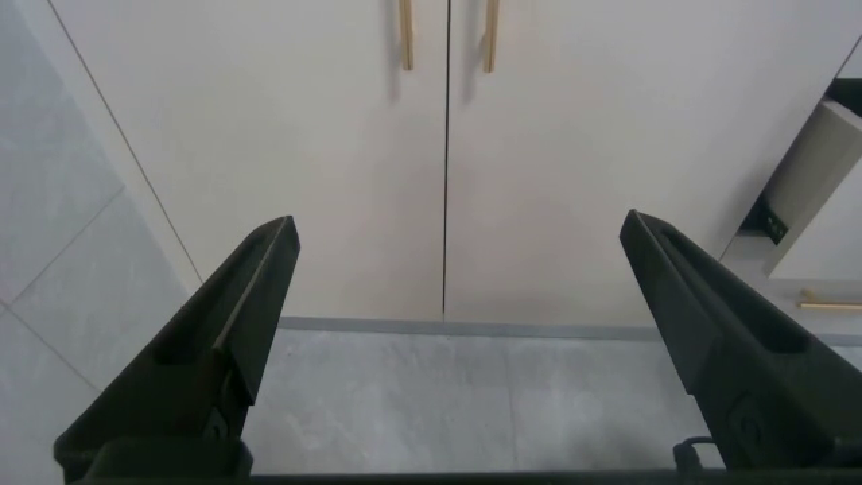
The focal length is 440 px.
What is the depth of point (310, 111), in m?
0.510
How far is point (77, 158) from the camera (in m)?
0.523
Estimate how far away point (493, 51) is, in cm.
43.4
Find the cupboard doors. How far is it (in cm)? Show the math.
Location: (579, 162)
Opposite edges: (449, 163), (779, 163)
Apparent span = 779 - 449 = 330 px
Real span ≈ 40.4 cm
Distance from the camera = focal length × real span / apparent span = 440 × 40.4 / 330 = 53.9 cm
